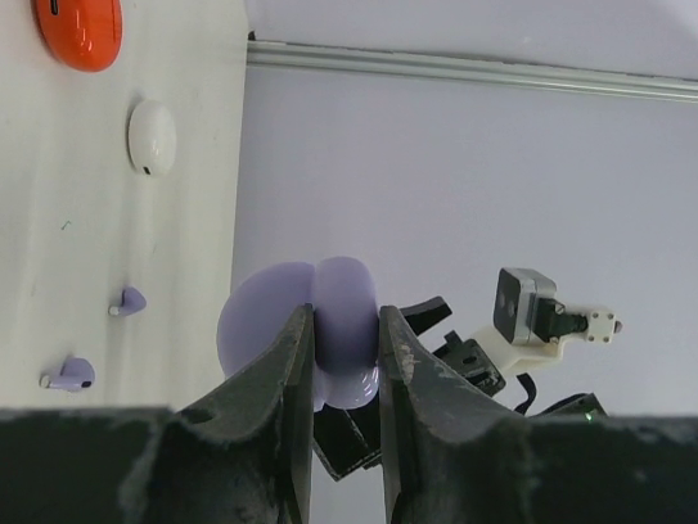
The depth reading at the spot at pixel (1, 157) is 7.3 in.
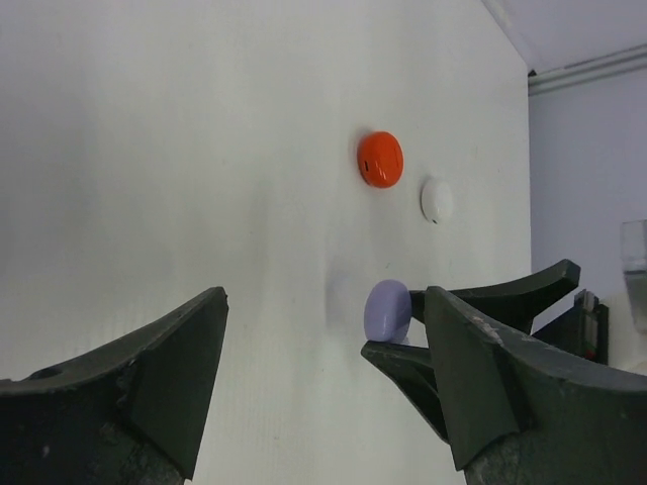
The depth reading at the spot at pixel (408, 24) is 16.0 in.
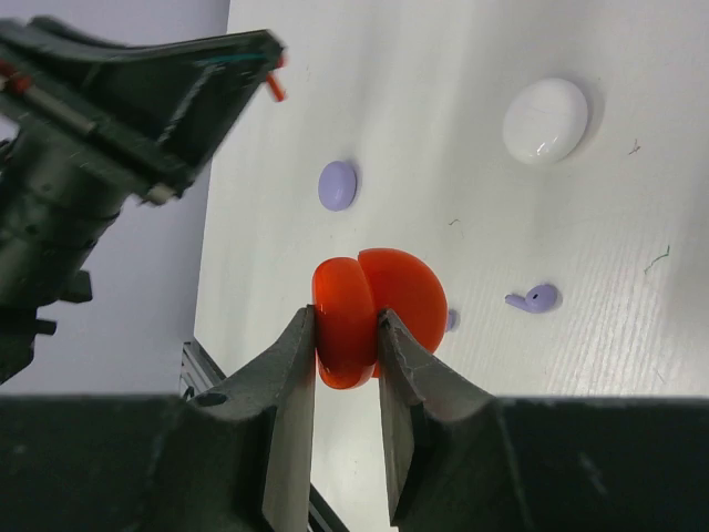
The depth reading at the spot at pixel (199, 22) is 30.4 in.
